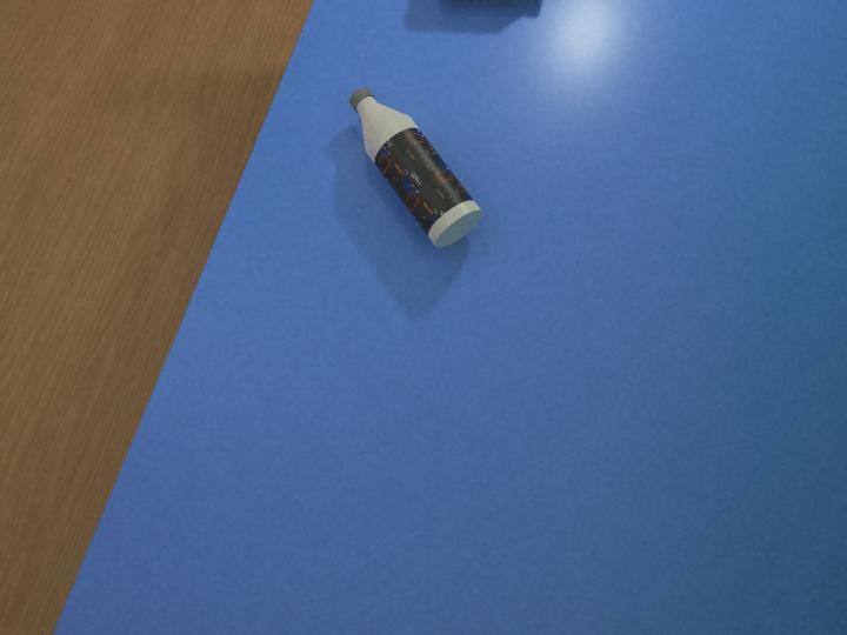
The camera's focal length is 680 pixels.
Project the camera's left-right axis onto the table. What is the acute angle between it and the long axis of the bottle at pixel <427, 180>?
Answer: ~56 degrees
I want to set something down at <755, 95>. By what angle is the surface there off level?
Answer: ~0 degrees
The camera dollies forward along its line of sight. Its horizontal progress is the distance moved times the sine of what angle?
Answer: ~16 degrees
